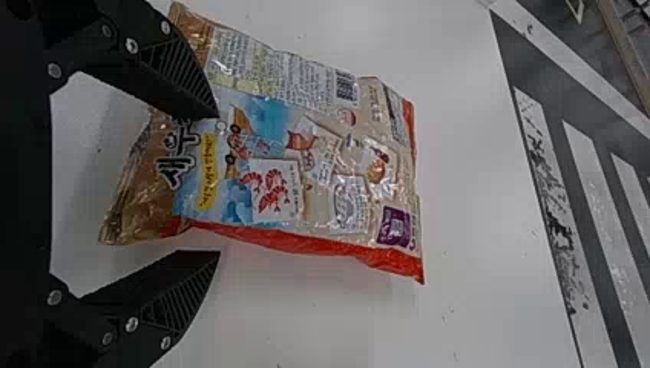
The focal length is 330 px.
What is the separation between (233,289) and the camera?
8.09 inches

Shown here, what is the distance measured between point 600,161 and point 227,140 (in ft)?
12.598

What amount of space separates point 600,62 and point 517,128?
5483mm

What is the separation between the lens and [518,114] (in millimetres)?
2421

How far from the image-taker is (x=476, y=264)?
13.48 inches

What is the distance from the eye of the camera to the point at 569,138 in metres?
2.810

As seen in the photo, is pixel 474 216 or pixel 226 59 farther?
pixel 474 216

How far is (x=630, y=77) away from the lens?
5278 mm

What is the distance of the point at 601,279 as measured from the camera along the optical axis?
7.250ft

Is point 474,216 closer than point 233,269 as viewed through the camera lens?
No

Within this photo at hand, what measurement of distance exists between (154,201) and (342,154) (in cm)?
11.6

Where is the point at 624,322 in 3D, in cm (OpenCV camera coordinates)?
(193.1, 92.1, 217.1)

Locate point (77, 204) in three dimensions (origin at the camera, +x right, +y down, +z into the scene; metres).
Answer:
(-0.136, 0.012, 0.177)

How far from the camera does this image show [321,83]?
242 mm

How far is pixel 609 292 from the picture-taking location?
2.206 metres

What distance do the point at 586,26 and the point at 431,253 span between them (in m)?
6.264
